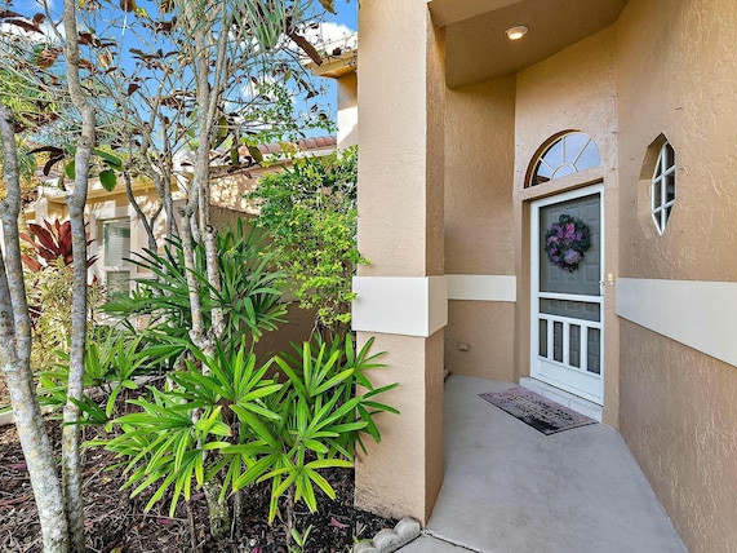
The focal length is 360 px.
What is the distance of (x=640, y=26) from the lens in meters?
2.86

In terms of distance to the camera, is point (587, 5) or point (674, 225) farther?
point (587, 5)

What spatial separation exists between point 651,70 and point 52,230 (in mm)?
5474

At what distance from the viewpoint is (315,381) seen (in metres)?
2.11

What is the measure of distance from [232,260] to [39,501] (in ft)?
4.95

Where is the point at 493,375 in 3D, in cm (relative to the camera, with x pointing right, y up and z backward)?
(175, -138, -493)

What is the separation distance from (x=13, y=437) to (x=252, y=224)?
2767 mm

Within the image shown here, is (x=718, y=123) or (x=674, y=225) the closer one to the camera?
(x=718, y=123)

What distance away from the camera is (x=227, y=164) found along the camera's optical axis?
351 centimetres

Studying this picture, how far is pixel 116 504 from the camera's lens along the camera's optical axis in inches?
91.8

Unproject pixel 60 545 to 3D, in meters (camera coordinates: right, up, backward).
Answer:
(-1.50, -1.31, -1.80)

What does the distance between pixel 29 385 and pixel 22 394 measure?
4cm

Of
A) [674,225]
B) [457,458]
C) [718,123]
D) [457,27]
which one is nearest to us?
[718,123]

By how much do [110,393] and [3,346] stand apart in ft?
2.14

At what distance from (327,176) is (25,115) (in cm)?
213

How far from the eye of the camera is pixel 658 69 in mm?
2460

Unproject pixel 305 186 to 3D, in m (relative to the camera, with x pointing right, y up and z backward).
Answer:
(-0.49, 0.70, -2.81)

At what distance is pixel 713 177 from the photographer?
1.78m

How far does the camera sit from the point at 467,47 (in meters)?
4.01

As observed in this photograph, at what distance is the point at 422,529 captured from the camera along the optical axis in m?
2.19

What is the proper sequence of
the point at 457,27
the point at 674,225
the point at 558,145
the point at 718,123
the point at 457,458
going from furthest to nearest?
the point at 558,145 → the point at 457,27 → the point at 457,458 → the point at 674,225 → the point at 718,123

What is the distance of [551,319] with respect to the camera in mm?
4547

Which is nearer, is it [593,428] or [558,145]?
[593,428]
